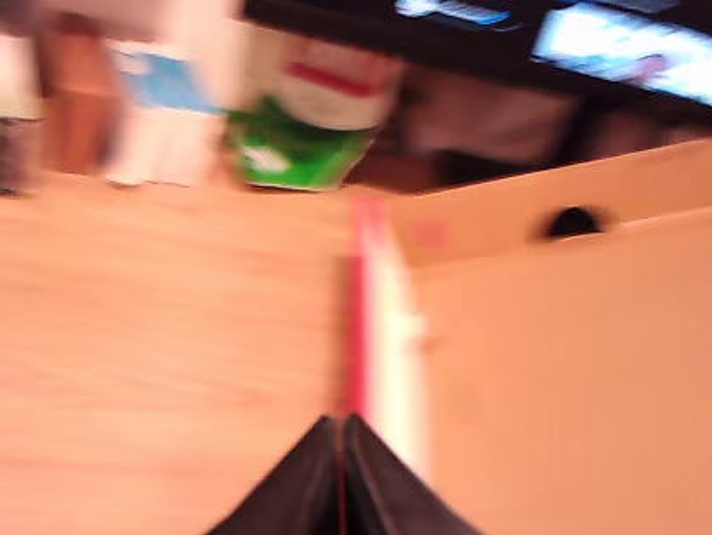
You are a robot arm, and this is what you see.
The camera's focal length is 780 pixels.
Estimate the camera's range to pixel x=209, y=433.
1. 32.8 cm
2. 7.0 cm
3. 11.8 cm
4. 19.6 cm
1
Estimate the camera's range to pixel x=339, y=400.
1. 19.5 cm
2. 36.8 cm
2
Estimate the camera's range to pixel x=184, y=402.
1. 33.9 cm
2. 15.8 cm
1
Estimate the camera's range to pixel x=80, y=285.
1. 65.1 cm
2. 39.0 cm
2
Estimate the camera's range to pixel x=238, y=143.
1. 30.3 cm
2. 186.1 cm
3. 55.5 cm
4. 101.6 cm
3
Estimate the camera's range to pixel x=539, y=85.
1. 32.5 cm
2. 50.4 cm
2
